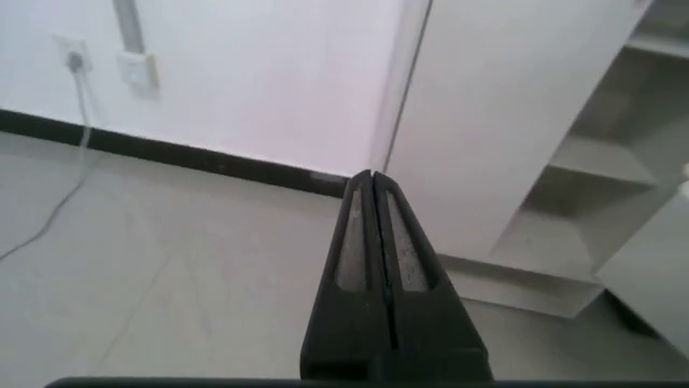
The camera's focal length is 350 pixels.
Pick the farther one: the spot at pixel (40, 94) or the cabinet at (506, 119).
The spot at pixel (40, 94) is farther.

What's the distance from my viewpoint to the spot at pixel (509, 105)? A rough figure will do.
Looks like 18 in.

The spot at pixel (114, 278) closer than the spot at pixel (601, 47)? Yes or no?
no

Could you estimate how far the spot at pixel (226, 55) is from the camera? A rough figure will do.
Somewhere near 28 in.

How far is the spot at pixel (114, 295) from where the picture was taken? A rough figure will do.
I'd say 25 in.

